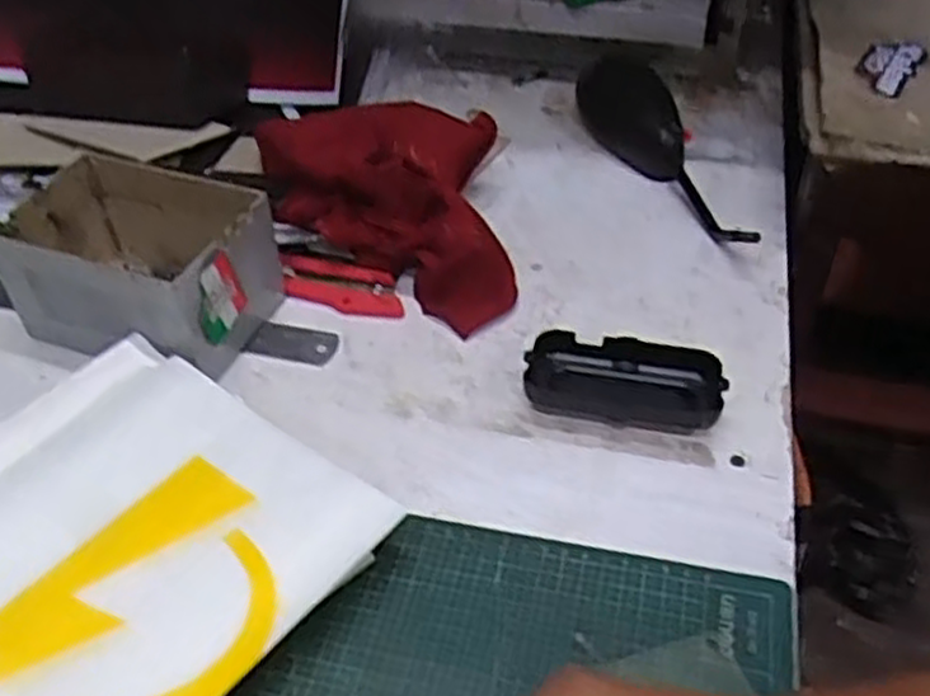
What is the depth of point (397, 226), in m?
0.601
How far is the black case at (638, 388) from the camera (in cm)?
53.4
